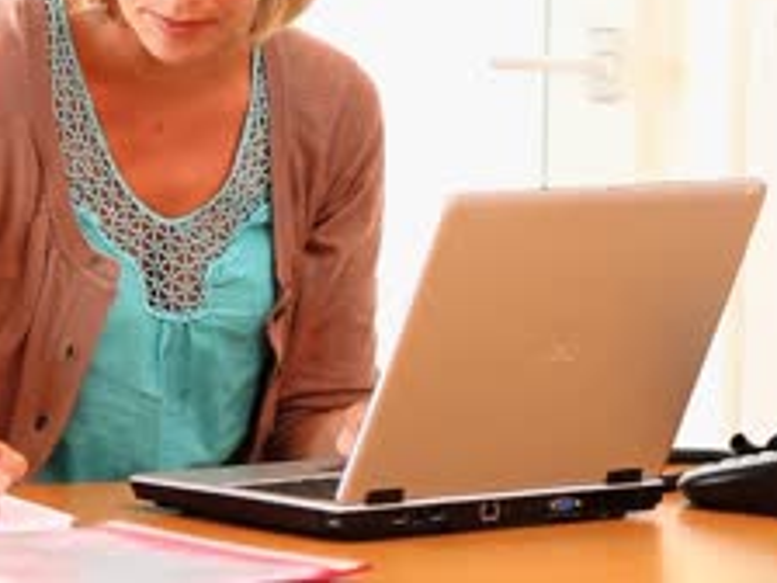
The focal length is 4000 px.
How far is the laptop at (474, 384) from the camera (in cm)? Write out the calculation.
Edge pixels: (133, 487), (764, 186)
Real size ≈ 38.4 cm
Size in the image = sqrt((764 - 133)^2 + (487 - 186)^2) = 699 px
Depth = focal length * real size / size in the image = 4000 * 38.4 / 699 = 219.7 cm
